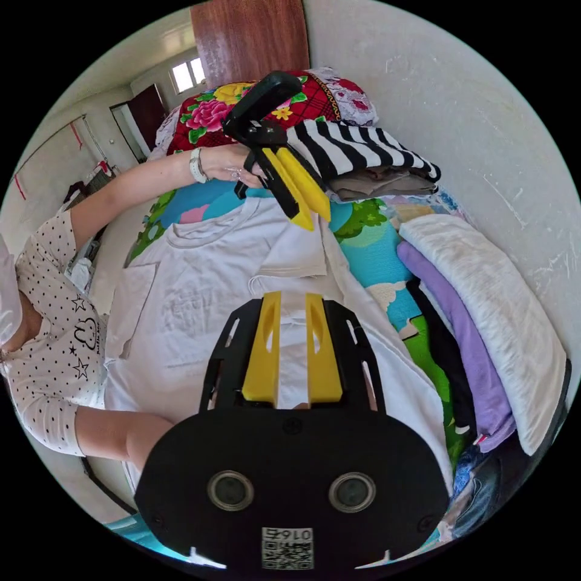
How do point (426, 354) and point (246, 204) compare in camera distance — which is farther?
point (246, 204)

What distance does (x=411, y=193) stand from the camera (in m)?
0.36

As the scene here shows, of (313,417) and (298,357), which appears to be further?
(298,357)

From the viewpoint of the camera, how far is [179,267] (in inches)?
13.13

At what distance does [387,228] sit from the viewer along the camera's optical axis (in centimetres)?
33.4

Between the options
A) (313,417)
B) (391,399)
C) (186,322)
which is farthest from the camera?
(186,322)

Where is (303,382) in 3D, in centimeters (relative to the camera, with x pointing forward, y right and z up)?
(22.2, 1.5, -12.3)

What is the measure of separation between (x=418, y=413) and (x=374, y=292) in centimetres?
21.7

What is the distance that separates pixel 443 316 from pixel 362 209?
0.30 metres

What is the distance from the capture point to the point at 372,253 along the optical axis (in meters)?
0.31

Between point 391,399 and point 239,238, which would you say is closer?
point 391,399

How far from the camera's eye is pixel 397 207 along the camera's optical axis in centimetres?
36.4

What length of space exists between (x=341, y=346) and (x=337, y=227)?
32.7 centimetres

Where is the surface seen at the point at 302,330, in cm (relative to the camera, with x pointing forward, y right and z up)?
(24.5, 1.4, -5.1)

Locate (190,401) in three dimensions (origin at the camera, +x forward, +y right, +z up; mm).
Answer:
(218, -168, -174)

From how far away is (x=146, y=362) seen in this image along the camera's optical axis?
247 mm

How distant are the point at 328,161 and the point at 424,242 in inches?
10.58

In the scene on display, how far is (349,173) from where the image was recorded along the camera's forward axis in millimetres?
323

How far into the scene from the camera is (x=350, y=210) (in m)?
0.36

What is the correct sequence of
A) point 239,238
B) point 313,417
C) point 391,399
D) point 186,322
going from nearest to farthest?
point 313,417 → point 391,399 → point 186,322 → point 239,238

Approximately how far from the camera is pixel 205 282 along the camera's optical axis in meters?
0.31

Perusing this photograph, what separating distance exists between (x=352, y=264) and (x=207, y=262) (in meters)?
0.29

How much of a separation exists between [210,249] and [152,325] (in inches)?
8.15
